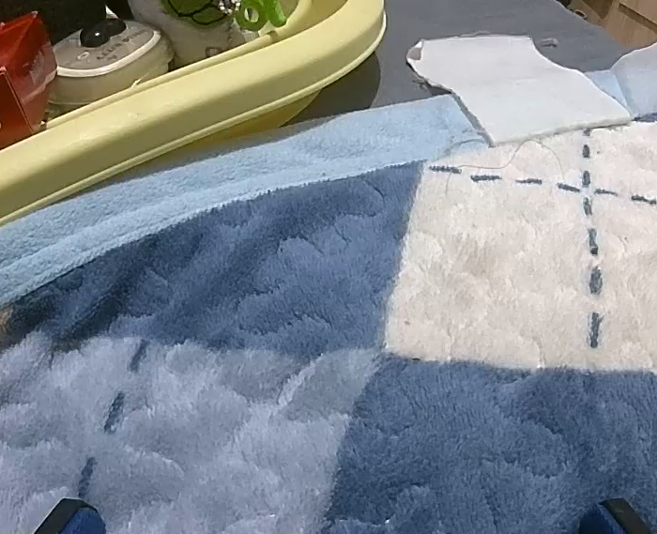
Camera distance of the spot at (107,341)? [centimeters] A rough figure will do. Along the camera's viewing axis, the spot at (107,341) is 14 centimeters out.
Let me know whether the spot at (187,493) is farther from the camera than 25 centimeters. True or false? false
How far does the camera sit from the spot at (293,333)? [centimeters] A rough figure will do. The spot at (293,333) sits 14 centimeters from the camera.
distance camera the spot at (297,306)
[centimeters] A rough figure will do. Relative to the camera, the spot at (297,306) sits at a depth of 14 centimeters.
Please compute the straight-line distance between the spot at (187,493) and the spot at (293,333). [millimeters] The 3D distance between the spot at (187,493) and the spot at (293,333) comes to 45 millimeters.
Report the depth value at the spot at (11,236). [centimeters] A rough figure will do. The spot at (11,236) lies at roughly 15 centimeters from the camera.
